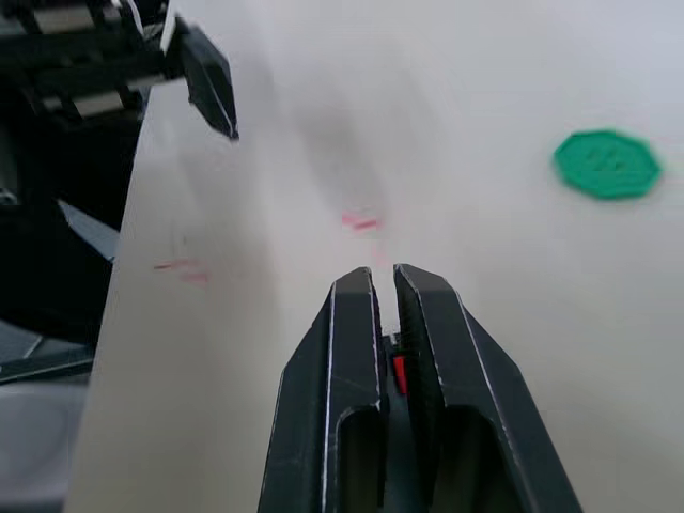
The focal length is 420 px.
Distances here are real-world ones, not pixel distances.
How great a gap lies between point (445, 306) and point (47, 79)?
20.7cm

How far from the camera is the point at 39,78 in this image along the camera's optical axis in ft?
0.600

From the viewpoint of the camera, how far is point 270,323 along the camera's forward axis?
0.601 ft

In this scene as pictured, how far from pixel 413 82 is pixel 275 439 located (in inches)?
10.03

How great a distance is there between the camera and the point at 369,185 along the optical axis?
0.723ft

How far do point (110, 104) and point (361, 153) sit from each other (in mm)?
132

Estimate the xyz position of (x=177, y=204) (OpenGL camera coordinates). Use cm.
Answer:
(-9.2, 2.7, -23.7)

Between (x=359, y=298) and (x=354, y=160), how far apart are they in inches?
6.62

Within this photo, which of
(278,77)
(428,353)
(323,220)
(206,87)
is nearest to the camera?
(428,353)

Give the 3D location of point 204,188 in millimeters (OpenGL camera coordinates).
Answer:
(-78, 37, -241)

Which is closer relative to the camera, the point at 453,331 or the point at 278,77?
the point at 453,331

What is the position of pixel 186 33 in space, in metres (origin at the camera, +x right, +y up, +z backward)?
(-0.068, 0.099, -0.185)

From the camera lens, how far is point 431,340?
0.066 m

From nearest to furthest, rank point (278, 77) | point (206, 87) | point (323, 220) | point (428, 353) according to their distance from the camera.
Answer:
point (428, 353), point (206, 87), point (323, 220), point (278, 77)

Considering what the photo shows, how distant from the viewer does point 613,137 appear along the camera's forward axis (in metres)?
0.206

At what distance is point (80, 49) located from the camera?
0.187 metres

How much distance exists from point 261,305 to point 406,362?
0.397ft

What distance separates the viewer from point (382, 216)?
0.207 metres

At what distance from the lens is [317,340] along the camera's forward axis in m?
0.070

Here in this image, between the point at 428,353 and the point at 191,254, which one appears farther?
the point at 191,254

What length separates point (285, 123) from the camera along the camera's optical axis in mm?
263

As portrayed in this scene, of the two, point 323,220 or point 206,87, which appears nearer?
point 206,87
